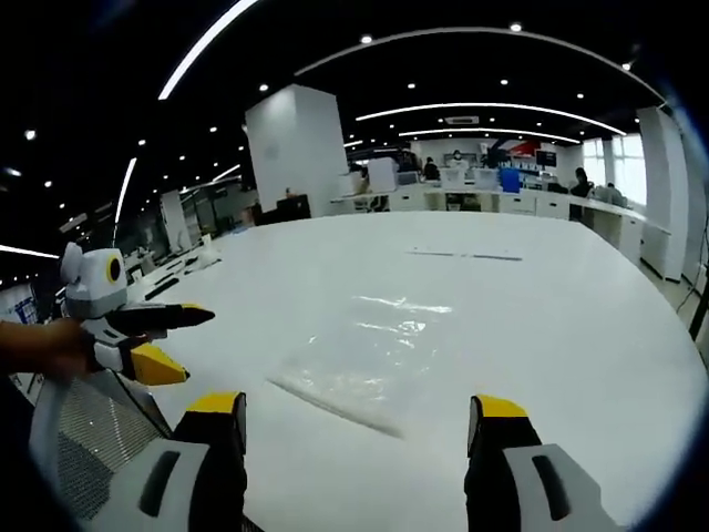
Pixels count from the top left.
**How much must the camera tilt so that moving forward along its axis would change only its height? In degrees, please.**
69

